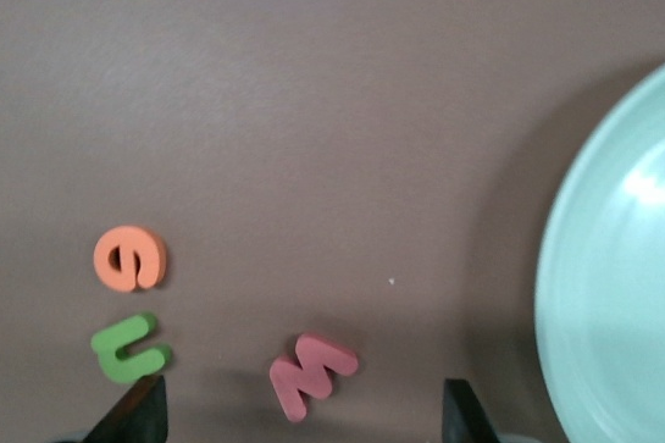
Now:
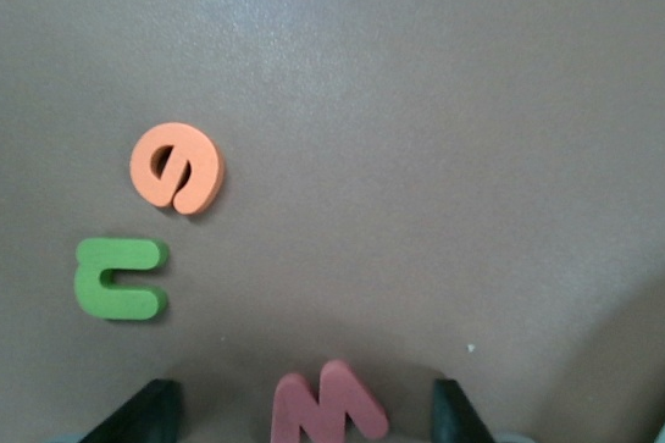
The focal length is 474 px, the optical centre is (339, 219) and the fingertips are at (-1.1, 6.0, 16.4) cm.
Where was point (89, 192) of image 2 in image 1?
[80, 303]
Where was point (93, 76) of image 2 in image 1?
[43, 222]
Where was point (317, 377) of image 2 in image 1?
[294, 352]
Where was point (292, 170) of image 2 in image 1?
[210, 219]
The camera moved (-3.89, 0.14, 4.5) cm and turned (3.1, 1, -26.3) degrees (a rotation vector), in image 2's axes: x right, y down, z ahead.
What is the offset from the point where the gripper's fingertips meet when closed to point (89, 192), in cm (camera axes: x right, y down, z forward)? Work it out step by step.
Same point in image 1: (80, 303)
Lens distortion: small
With the camera's turn undone = (80, 303) rotated by (-3.1, -1, 26.3) degrees = (52, 202)
Parallax in x = 52 - 89 = -37 px
Pixels from centre = 52 - 339 = -287 px
Depth = (focal length × move right - pixels from centre × move ahead) / parallax = (474 × (-3.89) - (-287) × 4.5) / (-37) = (-1843.86 - (-1291.5)) / (-37) = -552.36 / (-37) = 14.9 cm
Right of the camera = (x - centre x) × depth / focal length = (89 - 339) × 14.9 / 474 = -7.9 cm
Down from the camera = (y - centre y) × depth / focal length = (192 - 219) × 14.9 / 474 = -0.8 cm
Offset = (right, down, depth) - fingertips = (-7.9, -0.8, 14.9) - (-1.1, 6.0, 16.4) = (-6.8, -6.8, -1.5) cm
Between the fingers? no
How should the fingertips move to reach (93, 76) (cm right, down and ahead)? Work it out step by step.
Same point in image 1: (43, 222)
Lens distortion: small
With the camera's turn undone = (43, 222) rotated by (-3.1, -1, 26.3) degrees = (57, 113)
Parallax in y = 113 - 76 = 37 px
Pixels from centre = 113 - 219 = -106 px
Depth = (focal length × move down - pixels from centre × move ahead) / parallax = (474 × 0.14 - (-106) × 4.5) / 37 = (66.36 - (-477)) / 37 = 543.36 / 37 = 14.7 cm
Right of the camera = (x - centre x) × depth / focal length = (93 - 339) × 14.7 / 474 = -7.6 cm
Down from the camera = (y - centre y) × depth / focal length = (76 - 219) × 14.7 / 474 = -4.4 cm
Offset = (right, down, depth) - fingertips = (-7.6, -4.4, 14.7) - (-1.1, 6.0, 16.4) = (-6.5, -10.4, -1.7) cm
Between the fingers? no
